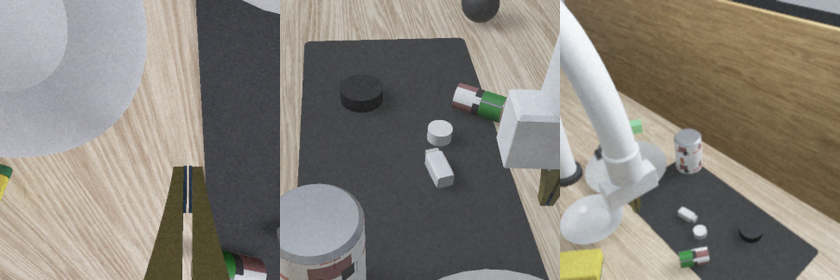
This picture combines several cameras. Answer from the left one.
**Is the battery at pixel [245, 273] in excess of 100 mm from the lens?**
yes

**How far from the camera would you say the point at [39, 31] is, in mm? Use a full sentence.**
From where the picture was taken, the point at [39, 31] is about 135 mm away.

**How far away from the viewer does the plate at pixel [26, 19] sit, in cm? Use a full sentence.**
The plate at pixel [26, 19] appears at a camera distance of 13.2 cm.

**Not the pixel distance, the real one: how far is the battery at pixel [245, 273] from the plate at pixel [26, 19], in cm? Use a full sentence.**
The distance separating the battery at pixel [245, 273] and the plate at pixel [26, 19] is roughly 25.0 cm.

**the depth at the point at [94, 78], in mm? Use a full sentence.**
In this image, the depth of the point at [94, 78] is roughly 141 mm.

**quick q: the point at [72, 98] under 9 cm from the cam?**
no

